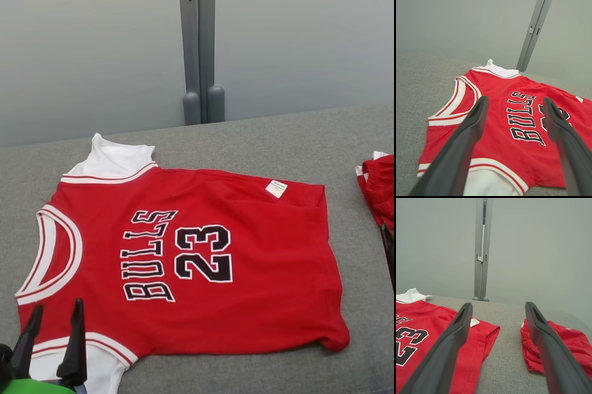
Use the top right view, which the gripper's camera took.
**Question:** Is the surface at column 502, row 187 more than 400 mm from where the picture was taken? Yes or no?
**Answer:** no

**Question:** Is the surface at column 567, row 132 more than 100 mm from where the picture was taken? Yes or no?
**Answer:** no

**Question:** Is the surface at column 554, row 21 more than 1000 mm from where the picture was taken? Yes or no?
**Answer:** no

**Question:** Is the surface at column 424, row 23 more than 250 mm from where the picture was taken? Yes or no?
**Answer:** yes

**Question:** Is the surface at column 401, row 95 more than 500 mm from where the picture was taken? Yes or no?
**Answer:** no

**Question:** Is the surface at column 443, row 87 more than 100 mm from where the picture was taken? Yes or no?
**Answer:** yes

